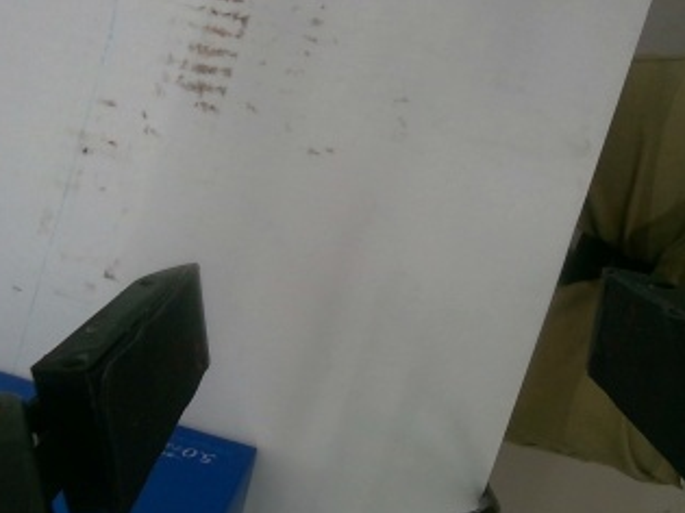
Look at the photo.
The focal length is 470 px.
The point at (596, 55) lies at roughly 10.5 inches from the camera.
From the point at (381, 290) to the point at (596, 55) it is 7.2 inches.
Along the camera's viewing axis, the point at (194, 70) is 10.9 inches out.
